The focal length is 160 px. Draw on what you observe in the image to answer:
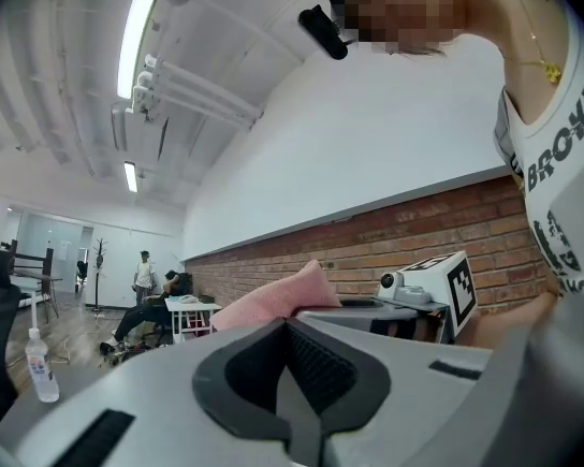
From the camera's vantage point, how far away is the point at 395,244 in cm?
65.6

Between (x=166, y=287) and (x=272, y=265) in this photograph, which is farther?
(x=166, y=287)

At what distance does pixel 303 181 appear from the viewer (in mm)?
956

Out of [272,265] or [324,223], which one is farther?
[272,265]

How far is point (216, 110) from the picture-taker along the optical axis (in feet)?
4.735

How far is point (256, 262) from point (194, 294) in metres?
2.344

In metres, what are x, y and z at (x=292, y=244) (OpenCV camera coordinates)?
(0.004, 0.074, 1.110)

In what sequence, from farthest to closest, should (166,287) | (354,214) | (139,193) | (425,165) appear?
(139,193) → (166,287) → (354,214) → (425,165)

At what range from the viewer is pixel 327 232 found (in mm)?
920

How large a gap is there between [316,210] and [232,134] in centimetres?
223.3

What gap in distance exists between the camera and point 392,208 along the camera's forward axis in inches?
26.96

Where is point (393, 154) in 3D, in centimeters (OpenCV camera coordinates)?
(43.1, -33.6, 59.5)

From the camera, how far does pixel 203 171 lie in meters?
3.001

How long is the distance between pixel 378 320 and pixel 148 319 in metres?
3.081

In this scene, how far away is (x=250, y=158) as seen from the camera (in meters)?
1.569

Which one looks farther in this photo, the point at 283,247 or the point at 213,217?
the point at 213,217

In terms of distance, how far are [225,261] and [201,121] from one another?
6.797ft

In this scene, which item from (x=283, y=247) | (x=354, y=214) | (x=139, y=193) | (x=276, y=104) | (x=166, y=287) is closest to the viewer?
(x=354, y=214)

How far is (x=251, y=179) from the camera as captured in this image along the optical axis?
4.760 feet

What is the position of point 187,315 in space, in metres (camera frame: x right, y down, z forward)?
(-1.202, 0.947, 1.541)

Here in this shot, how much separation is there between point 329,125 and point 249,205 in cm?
89.5

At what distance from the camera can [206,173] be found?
120.25 inches

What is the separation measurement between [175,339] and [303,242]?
2.187 meters
